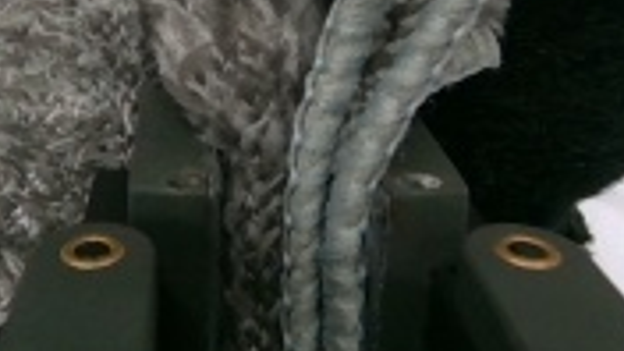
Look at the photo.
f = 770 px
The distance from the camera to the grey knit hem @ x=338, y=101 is 81 mm.
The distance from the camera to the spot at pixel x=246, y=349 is 86 mm.
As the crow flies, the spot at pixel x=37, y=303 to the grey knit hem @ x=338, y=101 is 36 mm.
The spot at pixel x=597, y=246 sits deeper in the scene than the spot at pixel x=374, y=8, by 157 mm.
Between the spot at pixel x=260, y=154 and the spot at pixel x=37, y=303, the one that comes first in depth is the spot at pixel x=37, y=303.
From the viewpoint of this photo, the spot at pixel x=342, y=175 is 82 mm away.
